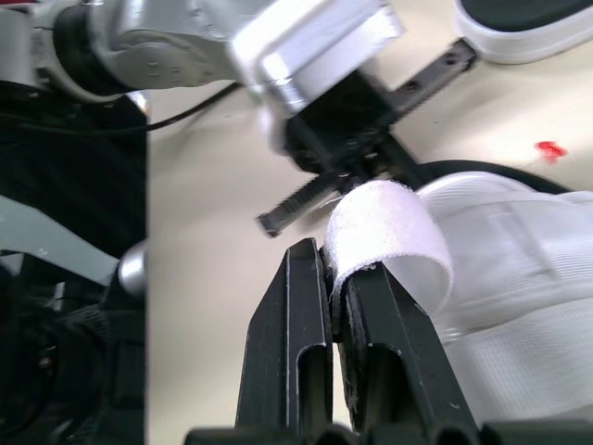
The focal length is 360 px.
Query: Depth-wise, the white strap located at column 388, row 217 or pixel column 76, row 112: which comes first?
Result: white strap located at column 388, row 217
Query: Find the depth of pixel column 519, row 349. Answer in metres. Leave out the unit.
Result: 0.108
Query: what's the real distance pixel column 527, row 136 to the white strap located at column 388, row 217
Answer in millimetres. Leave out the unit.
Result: 152
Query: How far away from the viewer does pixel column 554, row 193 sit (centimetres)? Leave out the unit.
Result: 16.6
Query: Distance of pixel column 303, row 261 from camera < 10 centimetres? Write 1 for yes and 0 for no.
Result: 1
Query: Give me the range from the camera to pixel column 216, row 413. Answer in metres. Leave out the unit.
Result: 0.177
